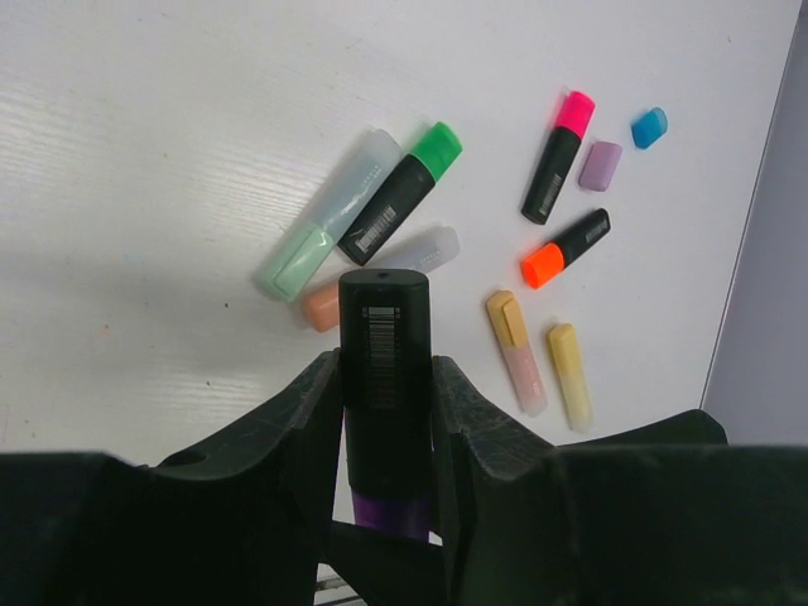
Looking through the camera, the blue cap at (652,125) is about 43.8 centimeters away.
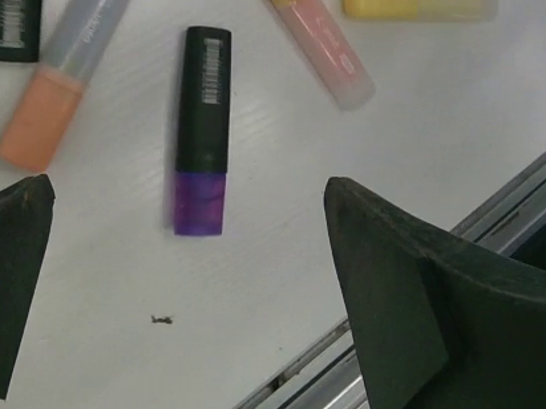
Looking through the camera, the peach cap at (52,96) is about 22.6 centimeters away.
